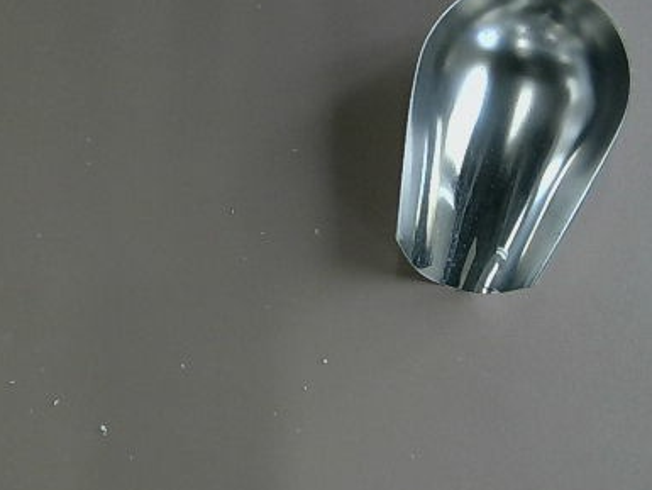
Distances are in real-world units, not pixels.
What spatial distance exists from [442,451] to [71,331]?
191 mm

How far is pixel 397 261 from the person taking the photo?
0.388 m

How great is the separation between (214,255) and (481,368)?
0.143 meters

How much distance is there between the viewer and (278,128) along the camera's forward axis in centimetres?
39.5

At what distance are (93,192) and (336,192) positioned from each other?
4.83 inches

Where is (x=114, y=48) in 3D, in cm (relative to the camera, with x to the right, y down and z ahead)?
(-10.9, -10.2, 40.2)

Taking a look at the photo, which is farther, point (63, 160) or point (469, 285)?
point (63, 160)

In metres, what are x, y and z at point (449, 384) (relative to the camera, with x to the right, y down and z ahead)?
(0.060, 0.067, 0.384)

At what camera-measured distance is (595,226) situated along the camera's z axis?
15.12 inches

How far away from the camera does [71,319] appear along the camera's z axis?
395 mm

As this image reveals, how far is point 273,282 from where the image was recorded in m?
0.391

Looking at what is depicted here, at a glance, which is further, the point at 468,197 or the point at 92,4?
the point at 92,4

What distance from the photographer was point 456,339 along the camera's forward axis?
0.385m

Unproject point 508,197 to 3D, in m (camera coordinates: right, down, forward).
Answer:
(0.086, -0.022, 0.366)

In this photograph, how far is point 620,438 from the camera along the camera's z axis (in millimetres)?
378

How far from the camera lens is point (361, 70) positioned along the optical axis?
1.295 ft

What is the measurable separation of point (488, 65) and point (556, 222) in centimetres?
8.1

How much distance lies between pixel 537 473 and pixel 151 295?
206 mm

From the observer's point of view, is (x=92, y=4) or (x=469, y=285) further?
(x=92, y=4)

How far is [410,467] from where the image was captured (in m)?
0.382

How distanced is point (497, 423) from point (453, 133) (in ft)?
0.463
